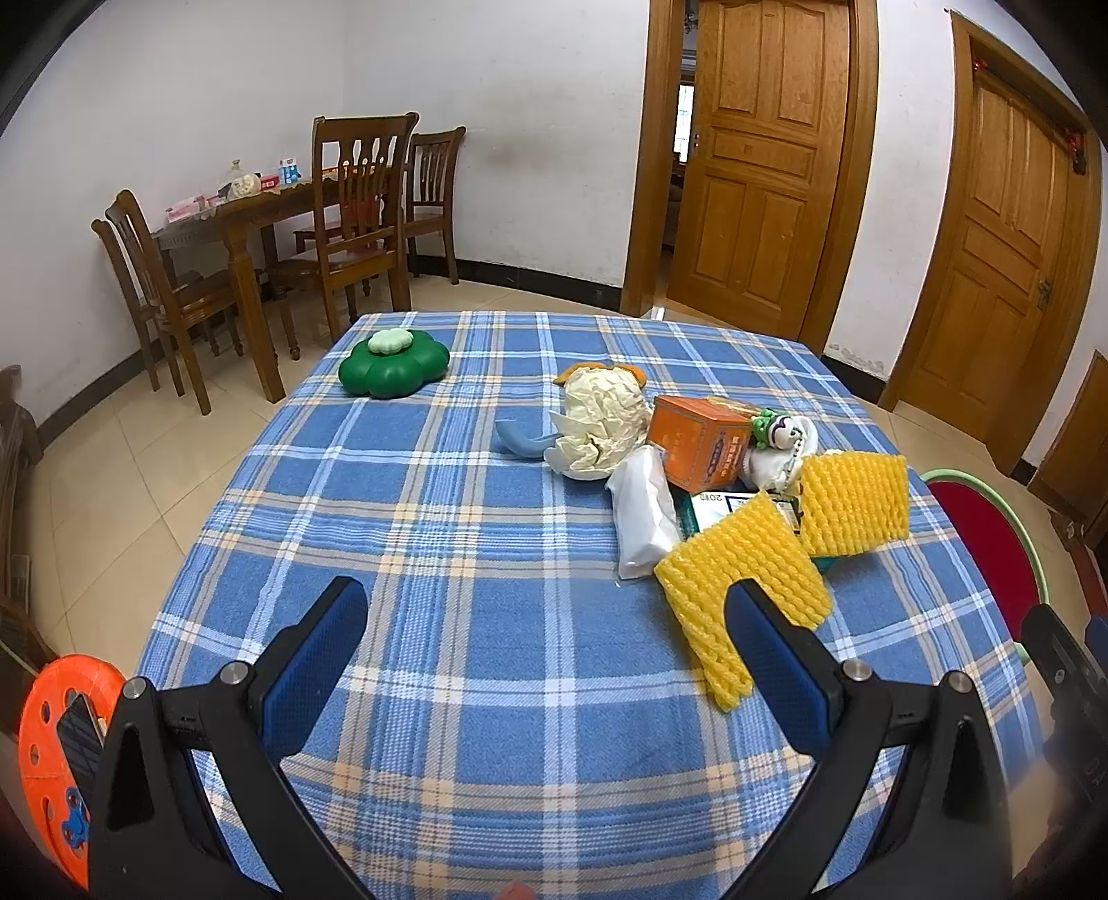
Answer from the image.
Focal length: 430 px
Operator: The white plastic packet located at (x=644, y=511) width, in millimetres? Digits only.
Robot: 32
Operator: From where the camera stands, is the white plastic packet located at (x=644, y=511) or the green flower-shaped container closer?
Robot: white plastic packet
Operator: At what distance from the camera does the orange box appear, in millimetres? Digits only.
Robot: 219
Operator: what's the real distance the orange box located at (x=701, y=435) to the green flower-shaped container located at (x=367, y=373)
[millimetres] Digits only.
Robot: 253
